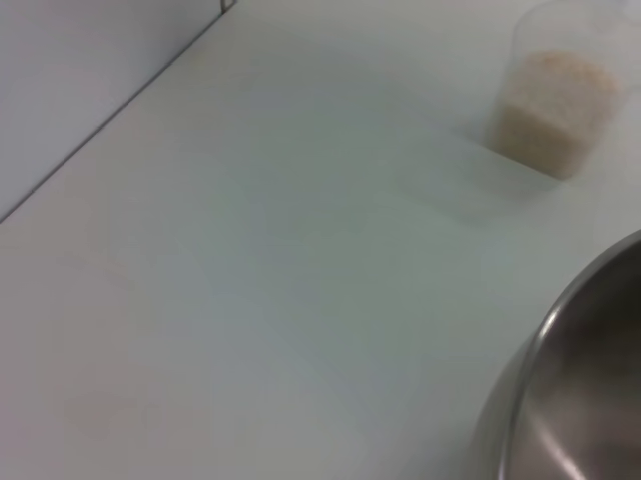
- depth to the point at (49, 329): 33.1 cm
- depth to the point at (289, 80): 41.3 cm
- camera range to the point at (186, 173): 37.8 cm
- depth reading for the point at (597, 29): 33.7 cm
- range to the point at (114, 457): 29.6 cm
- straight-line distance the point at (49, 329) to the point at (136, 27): 18.9 cm
